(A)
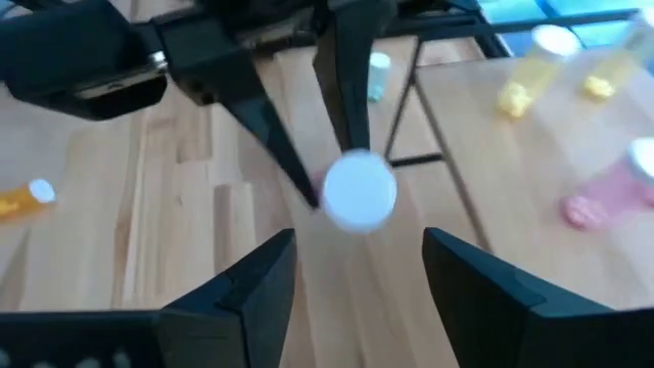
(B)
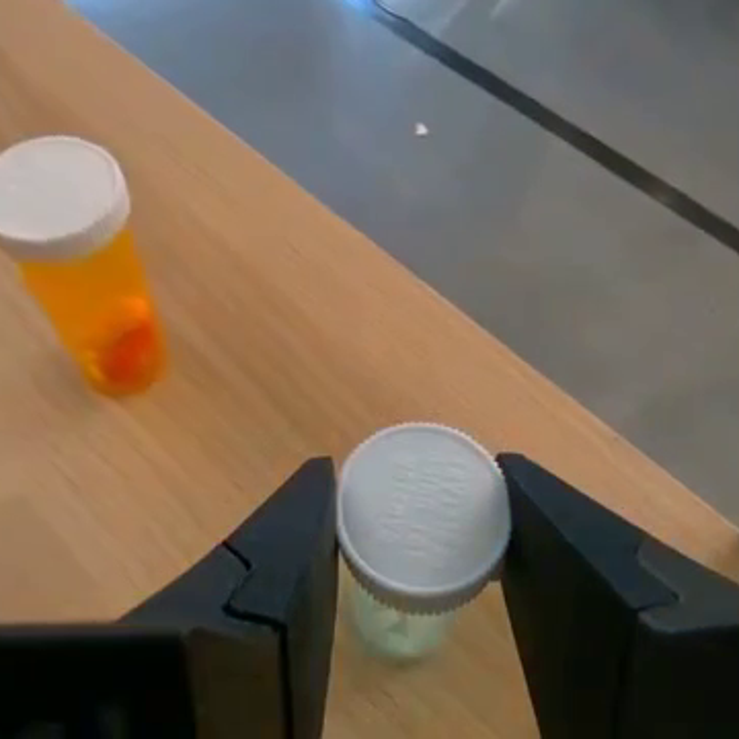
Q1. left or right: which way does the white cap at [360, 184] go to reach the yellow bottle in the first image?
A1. left

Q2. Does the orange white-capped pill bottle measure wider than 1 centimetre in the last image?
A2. yes

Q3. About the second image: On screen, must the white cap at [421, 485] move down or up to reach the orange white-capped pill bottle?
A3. up

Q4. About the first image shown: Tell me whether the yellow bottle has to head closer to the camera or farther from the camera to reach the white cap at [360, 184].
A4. closer

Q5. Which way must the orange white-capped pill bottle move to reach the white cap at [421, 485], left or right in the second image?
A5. right

